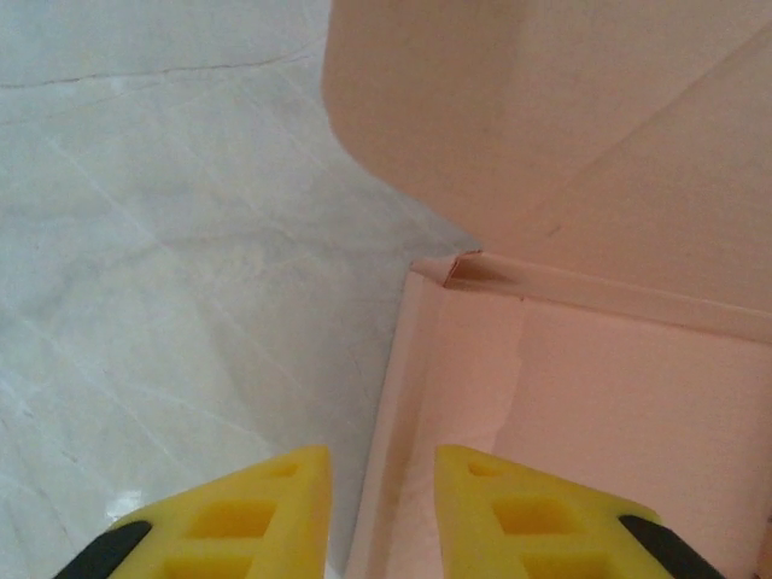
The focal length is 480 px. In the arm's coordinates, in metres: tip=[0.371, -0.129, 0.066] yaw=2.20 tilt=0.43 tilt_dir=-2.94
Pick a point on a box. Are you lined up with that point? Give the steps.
Box: at (603, 398)
Going straight down, the gripper lands at: (351, 401)
Gap right in the image ~ 0.081 m
Gap up in the image ~ -0.004 m
Image right, in the arm's axes = (cos(yaw), sin(yaw)) = (cos(2.20), sin(2.20)) = (-0.589, 0.808)
Image up, in the arm's axes = (-sin(yaw), cos(yaw)) = (-0.808, -0.589)
Move = gap right * image right + gap up * image up = 0.081 * (-0.589, 0.808) + (-0.004) * (-0.808, -0.589) = (-0.044, 0.068) m
Goal = tip + move = (0.371, -0.129) + (-0.044, 0.068) = (0.327, -0.061) m
Length of the move = sqrt((-0.044)**2 + 0.068**2) = 0.081 m
Lined up (within 0.02 m)? 0.081 >= 0.02, so no
